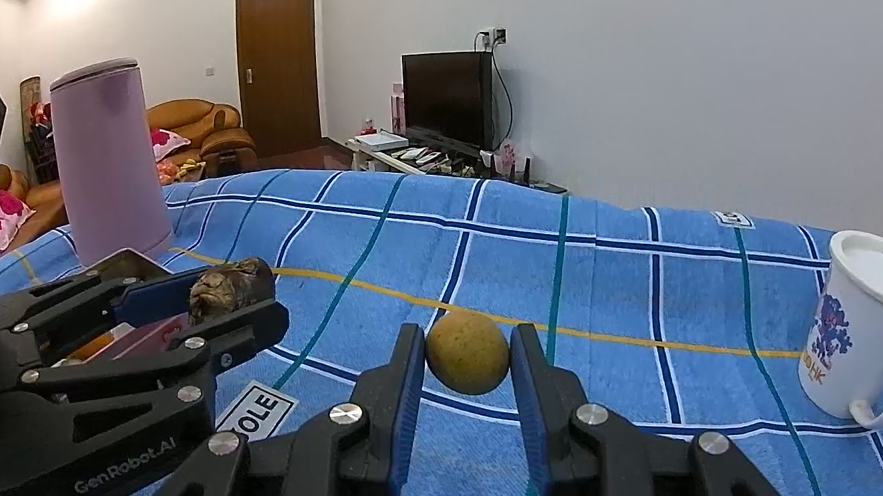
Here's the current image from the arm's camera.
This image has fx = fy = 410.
Compared with the tall pink container near (x=113, y=197), is the small yellow-brown round fruit near (x=468, y=356) further right or left in the photo?

Right.

is the small yellow-brown round fruit near (x=468, y=356) closer to the camera than the tall pink container near (x=113, y=197) or farther? one word please

Closer.

Down or up: in the picture, where is the small yellow-brown round fruit near (x=468, y=356) compared with the tall pink container near (x=113, y=197)?

Down.

Would a 5.7 cm gap between the fingers be wide enough for the small yellow-brown round fruit near (x=468, y=356)? (Y/N)

Y.

